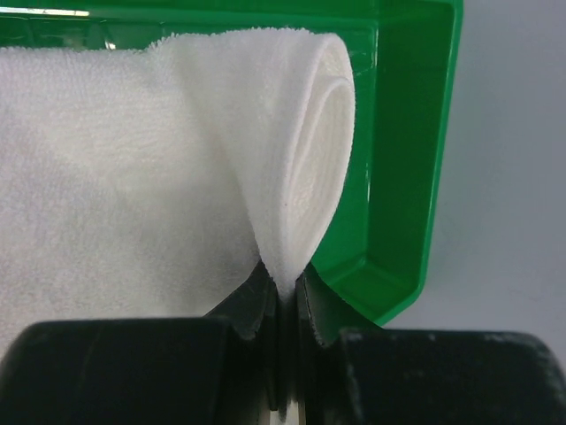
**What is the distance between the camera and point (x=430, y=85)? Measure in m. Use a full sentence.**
The camera sees point (x=430, y=85) at a depth of 0.250 m.

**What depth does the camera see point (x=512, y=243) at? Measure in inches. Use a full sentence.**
Seen from the camera, point (x=512, y=243) lies at a depth of 10.0 in.

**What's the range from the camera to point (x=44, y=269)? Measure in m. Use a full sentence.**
Point (x=44, y=269) is at a depth of 0.130 m.

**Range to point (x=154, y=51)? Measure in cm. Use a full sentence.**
From the viewpoint of this photo, point (x=154, y=51) is 14.7 cm away.

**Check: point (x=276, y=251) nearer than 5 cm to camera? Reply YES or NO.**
NO

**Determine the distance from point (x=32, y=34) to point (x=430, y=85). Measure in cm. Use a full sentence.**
The vector from point (x=32, y=34) to point (x=430, y=85) has a length of 23.5 cm.

